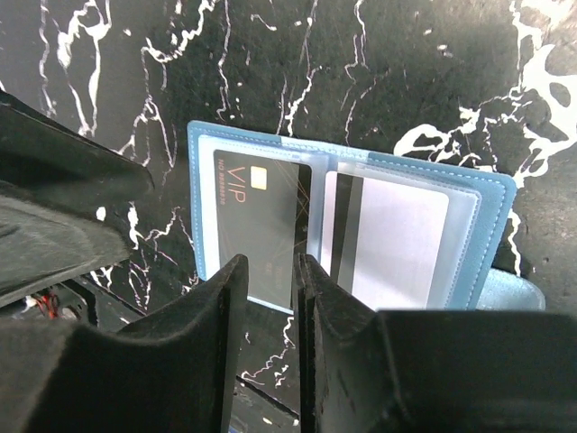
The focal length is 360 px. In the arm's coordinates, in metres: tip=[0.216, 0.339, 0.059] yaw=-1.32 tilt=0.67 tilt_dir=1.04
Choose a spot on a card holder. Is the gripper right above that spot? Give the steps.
Card holder: at (465, 202)
Where the gripper would land: (304, 229)
Offset right in the image ~ 0.068 m
Offset up in the image ~ 0.026 m
Image right, in the arm's axes = (cos(yaw), sin(yaw)) = (cos(-1.32), sin(-1.32)) = (0.248, -0.969)
Image up, in the arm's axes = (-sin(yaw), cos(yaw)) = (0.969, 0.248)
Move = offset right * image right + offset up * image up = 0.068 * (0.248, -0.969) + 0.026 * (0.969, 0.248) = (0.042, -0.059) m
Goal = tip + move = (0.216, 0.339) + (0.042, -0.059) = (0.258, 0.280) m
Distance to move = sqrt(0.042**2 + (-0.059)**2) = 0.072 m
Lined up (within 0.02 m)? 0.072 >= 0.02, so no
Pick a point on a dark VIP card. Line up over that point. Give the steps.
Dark VIP card: at (263, 193)
Where the gripper would land: (304, 229)
Offset right in the image ~ -0.024 m
Offset up in the image ~ 0.015 m
Image right, in the arm's axes = (cos(yaw), sin(yaw)) = (cos(-1.32), sin(-1.32)) = (0.248, -0.969)
Image up, in the arm's axes = (-sin(yaw), cos(yaw)) = (0.969, 0.248)
Move = offset right * image right + offset up * image up = -0.024 * (0.248, -0.969) + 0.015 * (0.969, 0.248) = (0.009, 0.027) m
Goal = tip + move = (0.216, 0.339) + (0.009, 0.027) = (0.225, 0.366) m
Distance to move = sqrt(0.009**2 + 0.027**2) = 0.028 m
Lined up before moving (within 0.02 m)? 0.028 >= 0.02, so no
